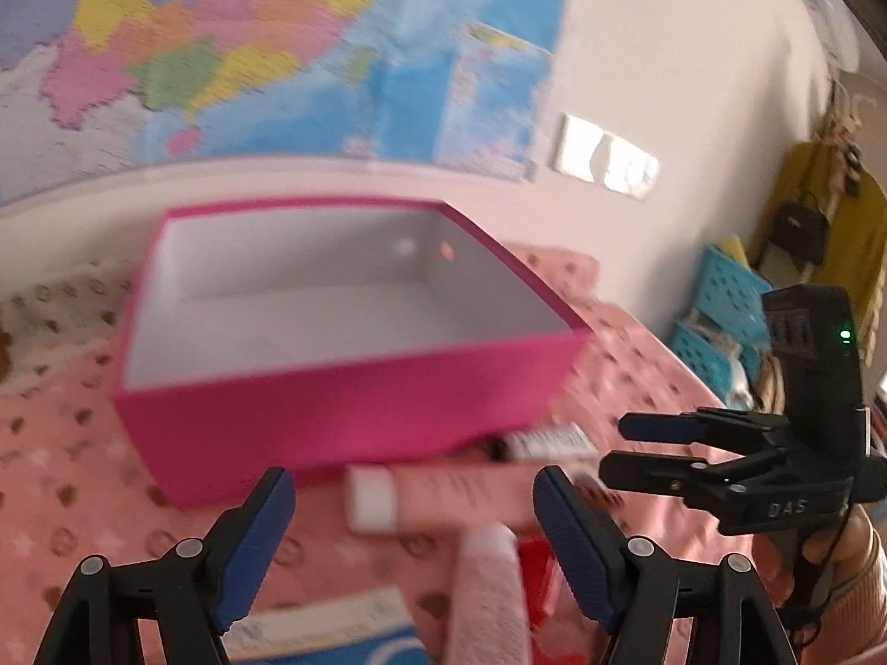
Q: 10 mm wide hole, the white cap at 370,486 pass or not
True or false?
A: false
